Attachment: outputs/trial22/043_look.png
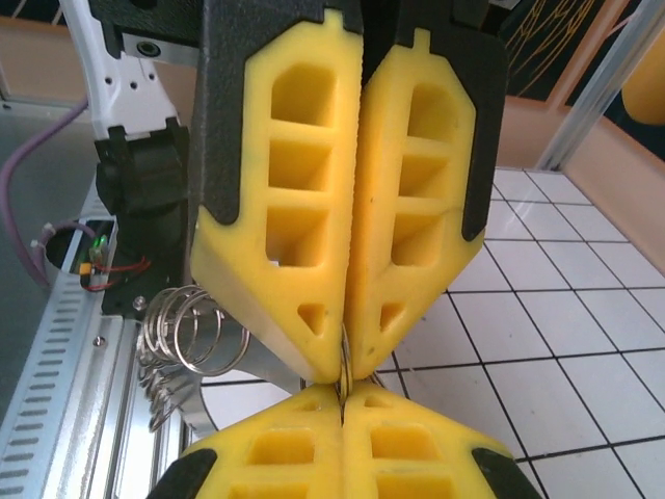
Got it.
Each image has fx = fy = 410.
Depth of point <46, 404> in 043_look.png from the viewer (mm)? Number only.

322

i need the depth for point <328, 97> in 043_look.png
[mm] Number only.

70

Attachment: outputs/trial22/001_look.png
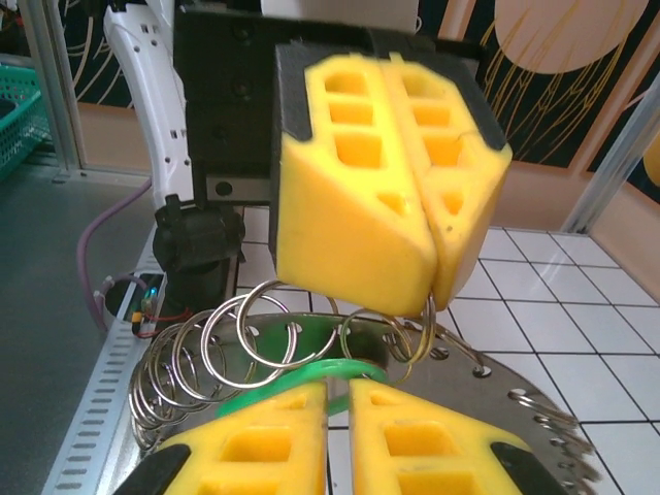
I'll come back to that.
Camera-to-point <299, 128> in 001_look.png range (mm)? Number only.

80

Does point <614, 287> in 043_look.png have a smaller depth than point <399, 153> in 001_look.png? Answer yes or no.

no

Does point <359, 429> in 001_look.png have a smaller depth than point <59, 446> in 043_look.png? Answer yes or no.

yes

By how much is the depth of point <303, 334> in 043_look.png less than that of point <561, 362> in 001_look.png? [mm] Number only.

467

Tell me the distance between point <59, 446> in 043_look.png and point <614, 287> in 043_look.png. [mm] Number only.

687

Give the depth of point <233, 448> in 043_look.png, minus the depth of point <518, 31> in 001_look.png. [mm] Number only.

-591

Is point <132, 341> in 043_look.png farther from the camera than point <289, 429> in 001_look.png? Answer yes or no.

yes

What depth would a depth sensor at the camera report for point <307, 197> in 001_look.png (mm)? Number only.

78

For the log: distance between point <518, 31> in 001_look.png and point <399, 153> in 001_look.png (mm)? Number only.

728

